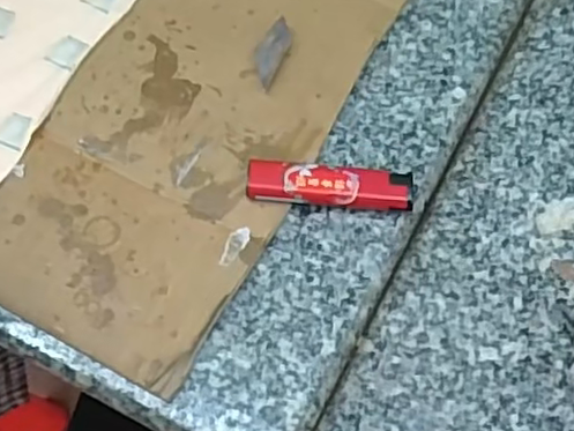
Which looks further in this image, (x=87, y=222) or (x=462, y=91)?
(x=462, y=91)

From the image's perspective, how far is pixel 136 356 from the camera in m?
0.305

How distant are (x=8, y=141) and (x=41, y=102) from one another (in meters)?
0.026

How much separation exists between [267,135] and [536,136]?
5.17 inches

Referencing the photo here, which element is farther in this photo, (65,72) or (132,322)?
(65,72)

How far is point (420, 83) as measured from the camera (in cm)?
37.2

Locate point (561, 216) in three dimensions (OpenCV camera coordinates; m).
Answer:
(0.127, 0.001, 0.342)

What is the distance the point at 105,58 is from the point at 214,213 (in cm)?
10.4

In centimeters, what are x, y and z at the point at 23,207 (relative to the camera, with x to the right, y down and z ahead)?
(-12.2, -0.3, 33.7)

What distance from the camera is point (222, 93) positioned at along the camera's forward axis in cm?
36.3

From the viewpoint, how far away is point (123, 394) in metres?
0.305

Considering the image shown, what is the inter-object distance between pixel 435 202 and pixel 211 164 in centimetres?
10.7

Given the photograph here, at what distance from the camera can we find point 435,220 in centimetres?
34.2

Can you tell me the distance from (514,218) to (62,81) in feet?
0.753

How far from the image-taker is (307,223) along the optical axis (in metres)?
0.339

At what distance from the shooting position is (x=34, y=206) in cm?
33.7

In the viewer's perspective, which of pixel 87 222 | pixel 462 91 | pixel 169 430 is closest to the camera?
pixel 169 430

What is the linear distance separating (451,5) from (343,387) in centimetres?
21.3

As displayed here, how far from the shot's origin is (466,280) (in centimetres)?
32.8

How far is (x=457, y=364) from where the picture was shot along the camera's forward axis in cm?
31.2

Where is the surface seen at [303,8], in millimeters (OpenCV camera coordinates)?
(8, -107, 388)

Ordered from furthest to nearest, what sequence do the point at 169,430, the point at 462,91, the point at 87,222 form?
the point at 462,91 → the point at 87,222 → the point at 169,430
